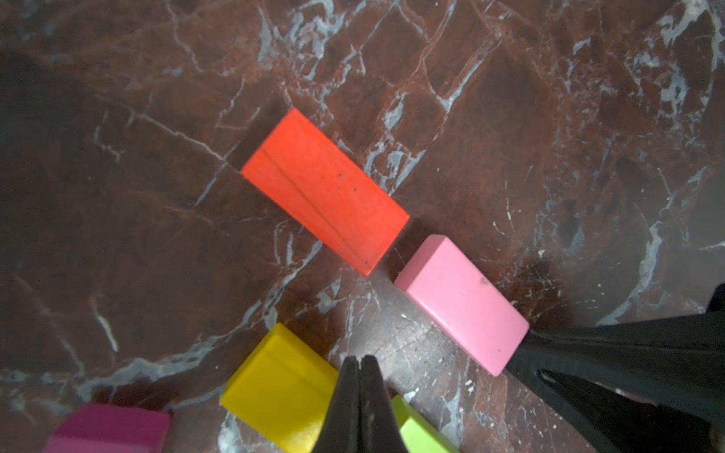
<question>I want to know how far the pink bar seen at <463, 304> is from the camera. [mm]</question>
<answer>110mm</answer>
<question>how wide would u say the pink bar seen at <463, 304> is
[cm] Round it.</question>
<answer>3cm</answer>
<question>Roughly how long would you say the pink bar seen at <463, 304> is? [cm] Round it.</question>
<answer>6cm</answer>
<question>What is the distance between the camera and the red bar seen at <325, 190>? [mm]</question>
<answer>95mm</answer>
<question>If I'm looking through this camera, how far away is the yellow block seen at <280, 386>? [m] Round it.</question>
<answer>0.09m</answer>
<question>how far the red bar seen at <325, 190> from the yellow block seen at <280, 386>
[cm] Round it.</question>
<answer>7cm</answer>
